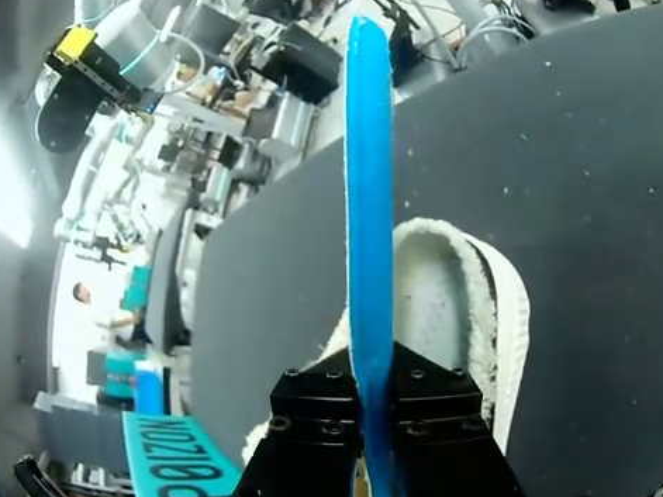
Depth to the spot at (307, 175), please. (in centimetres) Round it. 33 centimetres
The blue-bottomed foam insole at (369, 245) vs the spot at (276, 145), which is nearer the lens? the blue-bottomed foam insole at (369, 245)
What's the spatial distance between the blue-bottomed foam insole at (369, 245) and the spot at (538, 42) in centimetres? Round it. 21 centimetres
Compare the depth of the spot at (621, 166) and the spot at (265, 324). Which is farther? the spot at (265, 324)
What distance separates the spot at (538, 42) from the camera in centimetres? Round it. 14 centimetres
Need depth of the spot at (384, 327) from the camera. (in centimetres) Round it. 8 centimetres
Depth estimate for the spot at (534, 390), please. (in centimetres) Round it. 11 centimetres
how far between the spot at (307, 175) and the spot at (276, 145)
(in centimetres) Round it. 162 centimetres
